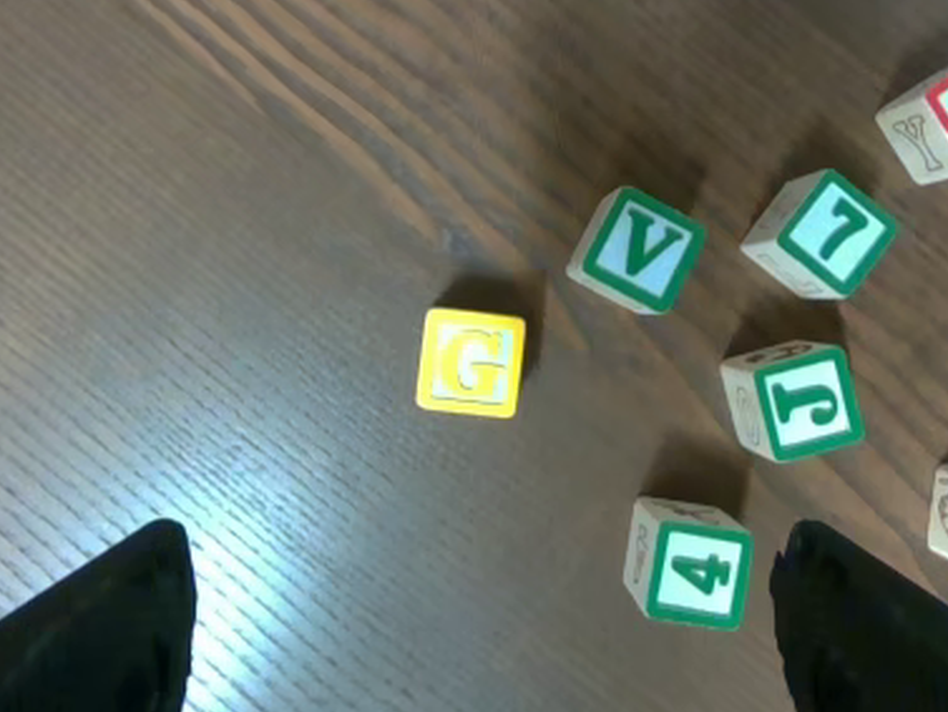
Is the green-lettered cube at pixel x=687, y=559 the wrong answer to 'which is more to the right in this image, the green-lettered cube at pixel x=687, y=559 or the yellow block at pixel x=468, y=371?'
no
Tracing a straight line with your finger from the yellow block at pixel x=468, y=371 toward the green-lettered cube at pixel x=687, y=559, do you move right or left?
right
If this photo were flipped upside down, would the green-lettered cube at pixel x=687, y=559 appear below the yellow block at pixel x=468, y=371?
no
